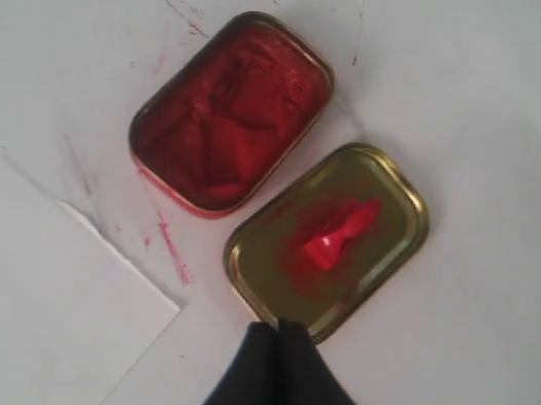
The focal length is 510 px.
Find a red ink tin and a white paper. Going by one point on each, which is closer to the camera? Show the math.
Red ink tin: pixel (216, 129), depth ≈ 31.6 cm
White paper: pixel (49, 318), depth ≈ 27.6 cm
Comparison: 27.6 < 31.6
Closer to the camera: white paper
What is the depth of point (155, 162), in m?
0.298
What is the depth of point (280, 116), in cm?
32.5
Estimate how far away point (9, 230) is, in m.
0.283
